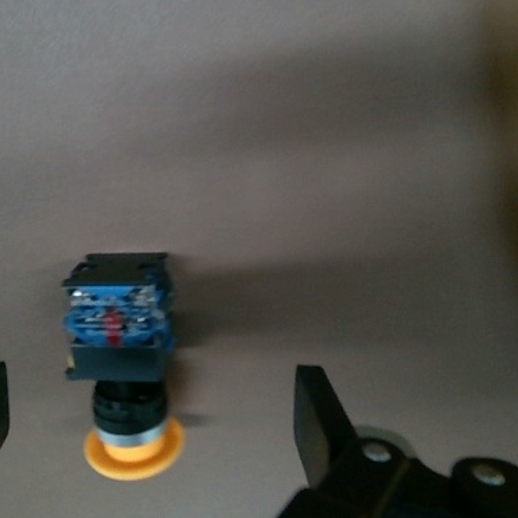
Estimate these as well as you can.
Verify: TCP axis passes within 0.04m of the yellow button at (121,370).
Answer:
yes
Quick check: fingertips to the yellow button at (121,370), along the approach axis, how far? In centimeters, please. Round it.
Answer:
3
